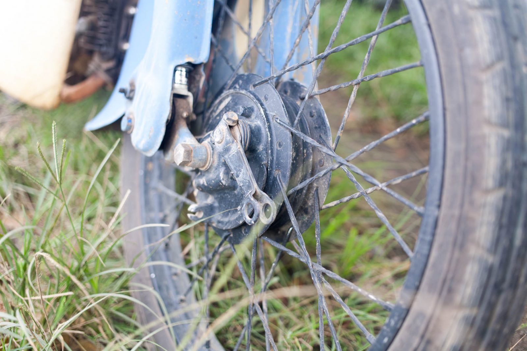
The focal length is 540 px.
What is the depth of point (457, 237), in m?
0.315
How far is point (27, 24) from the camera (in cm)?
57.4
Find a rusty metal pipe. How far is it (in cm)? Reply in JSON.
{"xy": [81, 89], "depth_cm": 67.3}
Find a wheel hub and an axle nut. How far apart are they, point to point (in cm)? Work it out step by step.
Wheel hub: pixel (259, 159), depth ≈ 43.0 cm
Axle nut: pixel (193, 155), depth ≈ 43.5 cm
Offset across the image ≈ 5.3 cm
Depth offset = 43.5 - 43.0 = 0.5 cm
Total distance = sqrt(offset across the image^2 + depth offset^2) = sqrt(5.3^2 + 0.5^2) = 5.3 cm
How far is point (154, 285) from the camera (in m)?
0.537
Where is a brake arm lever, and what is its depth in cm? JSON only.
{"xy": [243, 174], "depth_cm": 41.4}
